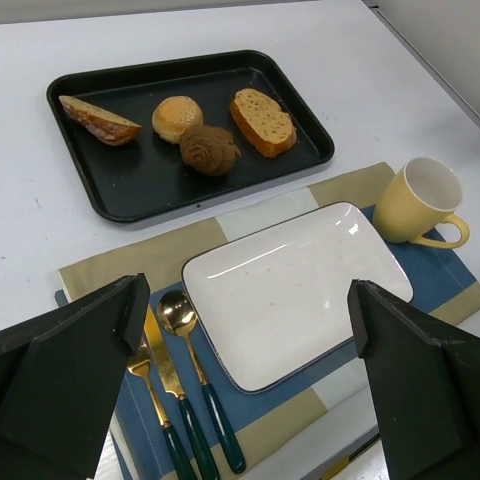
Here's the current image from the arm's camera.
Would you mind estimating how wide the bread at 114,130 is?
1.3 inches

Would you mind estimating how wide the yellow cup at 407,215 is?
3.8 inches

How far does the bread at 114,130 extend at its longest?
3.7 inches

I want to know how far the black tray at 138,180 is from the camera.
18.9 inches

